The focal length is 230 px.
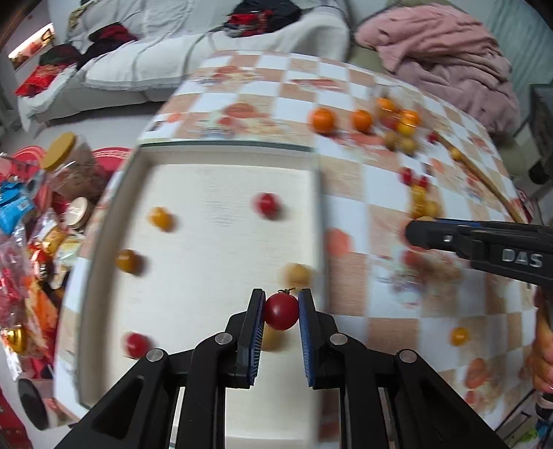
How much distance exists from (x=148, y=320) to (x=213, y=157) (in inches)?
7.42

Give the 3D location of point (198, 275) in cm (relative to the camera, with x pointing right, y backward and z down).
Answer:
(-7.1, -19.3, 4.6)

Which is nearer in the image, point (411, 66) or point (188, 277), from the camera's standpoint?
point (188, 277)

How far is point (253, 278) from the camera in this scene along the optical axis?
0.20 meters

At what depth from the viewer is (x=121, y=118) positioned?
3.773 feet

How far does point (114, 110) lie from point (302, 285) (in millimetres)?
1843

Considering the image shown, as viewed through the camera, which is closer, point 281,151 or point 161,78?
point 281,151

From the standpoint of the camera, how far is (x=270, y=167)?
0.26 m

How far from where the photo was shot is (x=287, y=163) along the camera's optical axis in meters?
0.26

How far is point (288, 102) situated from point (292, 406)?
40.2 cm

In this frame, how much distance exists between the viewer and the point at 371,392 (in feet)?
0.15

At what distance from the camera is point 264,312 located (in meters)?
0.11

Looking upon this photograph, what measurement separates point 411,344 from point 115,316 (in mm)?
297

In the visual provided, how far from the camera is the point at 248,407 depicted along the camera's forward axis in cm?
14.1

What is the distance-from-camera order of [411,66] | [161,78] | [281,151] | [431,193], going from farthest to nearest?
[161,78] → [411,66] → [431,193] → [281,151]

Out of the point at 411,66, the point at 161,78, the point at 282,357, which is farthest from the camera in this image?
the point at 161,78

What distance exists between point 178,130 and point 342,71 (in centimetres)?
37.4

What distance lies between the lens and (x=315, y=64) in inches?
16.26

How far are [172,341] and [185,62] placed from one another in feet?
3.46

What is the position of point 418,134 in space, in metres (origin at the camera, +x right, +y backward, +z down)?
(0.221, -0.285, -0.146)

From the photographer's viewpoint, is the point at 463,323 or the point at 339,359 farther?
the point at 463,323

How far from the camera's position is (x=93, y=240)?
8.06 inches

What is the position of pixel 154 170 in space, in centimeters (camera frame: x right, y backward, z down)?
(-15.5, -25.1, -7.0)
